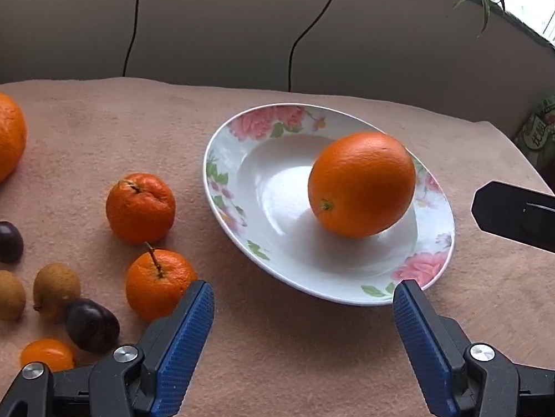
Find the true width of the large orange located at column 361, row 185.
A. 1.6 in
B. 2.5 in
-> B
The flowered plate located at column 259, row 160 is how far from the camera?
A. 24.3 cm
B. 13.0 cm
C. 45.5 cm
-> A
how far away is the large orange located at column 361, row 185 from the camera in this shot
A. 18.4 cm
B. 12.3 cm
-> A
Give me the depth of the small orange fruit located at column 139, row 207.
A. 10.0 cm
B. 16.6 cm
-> B
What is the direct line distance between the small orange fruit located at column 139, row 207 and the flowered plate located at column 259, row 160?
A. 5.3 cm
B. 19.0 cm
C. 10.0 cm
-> C
